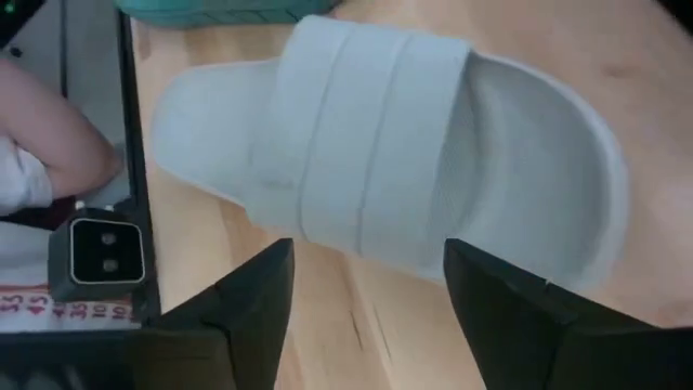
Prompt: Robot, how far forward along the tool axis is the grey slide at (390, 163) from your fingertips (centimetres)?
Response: Along where the gripper points, the separation between its tips and the grey slide at (390, 163) is 2.7 centimetres.

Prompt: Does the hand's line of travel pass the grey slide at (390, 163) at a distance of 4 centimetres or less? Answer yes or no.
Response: Yes

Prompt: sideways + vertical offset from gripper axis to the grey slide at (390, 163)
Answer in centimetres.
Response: Aligning the claw with the grey slide at (390, 163) in the end effector's frame takes 0.6 centimetres right and 2.1 centimetres up.

